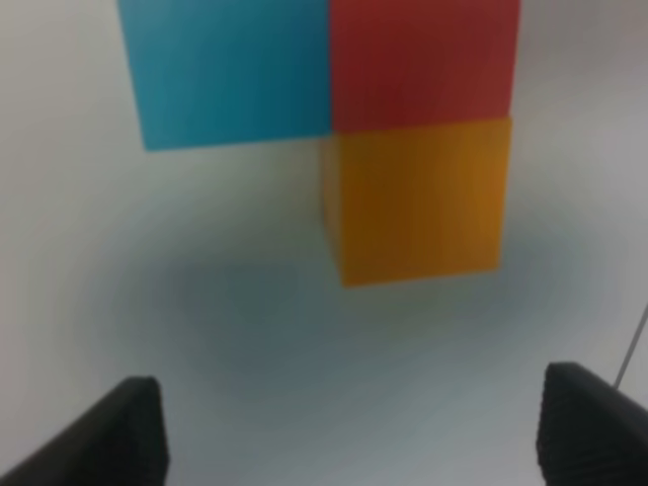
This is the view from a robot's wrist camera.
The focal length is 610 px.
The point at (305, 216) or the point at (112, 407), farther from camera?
the point at (305, 216)

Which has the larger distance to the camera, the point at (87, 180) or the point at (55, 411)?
the point at (55, 411)

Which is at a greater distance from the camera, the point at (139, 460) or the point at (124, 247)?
the point at (124, 247)

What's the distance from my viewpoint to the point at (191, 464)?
22.2 cm

